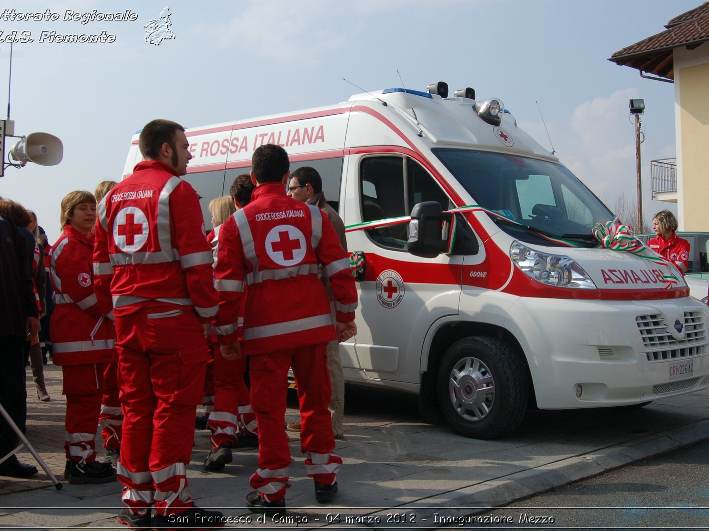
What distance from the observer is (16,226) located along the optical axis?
5.66 m

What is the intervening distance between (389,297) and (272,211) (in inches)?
86.7

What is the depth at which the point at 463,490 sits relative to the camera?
4.43 metres

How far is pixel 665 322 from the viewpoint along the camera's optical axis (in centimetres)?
555

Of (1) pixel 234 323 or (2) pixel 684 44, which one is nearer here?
(1) pixel 234 323

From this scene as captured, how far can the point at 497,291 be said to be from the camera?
18.6ft

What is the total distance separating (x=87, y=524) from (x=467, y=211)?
139 inches

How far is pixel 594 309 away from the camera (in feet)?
17.3

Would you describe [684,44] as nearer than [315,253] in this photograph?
No

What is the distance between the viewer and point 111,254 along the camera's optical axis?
4107 millimetres

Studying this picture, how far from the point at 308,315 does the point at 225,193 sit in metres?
3.87

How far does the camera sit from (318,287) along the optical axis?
4.43 m

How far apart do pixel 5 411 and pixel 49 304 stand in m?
5.65

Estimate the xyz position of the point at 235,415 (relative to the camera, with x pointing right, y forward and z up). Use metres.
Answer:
(-0.85, 5.27, -1.06)

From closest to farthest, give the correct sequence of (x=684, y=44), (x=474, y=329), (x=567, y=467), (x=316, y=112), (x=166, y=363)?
(x=166, y=363) → (x=567, y=467) → (x=474, y=329) → (x=316, y=112) → (x=684, y=44)

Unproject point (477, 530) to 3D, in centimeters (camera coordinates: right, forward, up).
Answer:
(67, 401, -144)

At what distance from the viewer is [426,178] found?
6.22m

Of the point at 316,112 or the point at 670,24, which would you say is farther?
the point at 670,24

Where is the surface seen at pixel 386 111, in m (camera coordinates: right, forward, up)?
(0.28, 6.55, 1.36)

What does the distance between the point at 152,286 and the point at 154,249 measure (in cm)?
19

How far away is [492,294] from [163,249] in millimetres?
2717

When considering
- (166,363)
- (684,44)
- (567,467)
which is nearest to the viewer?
(166,363)

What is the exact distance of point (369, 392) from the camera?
8.34 meters
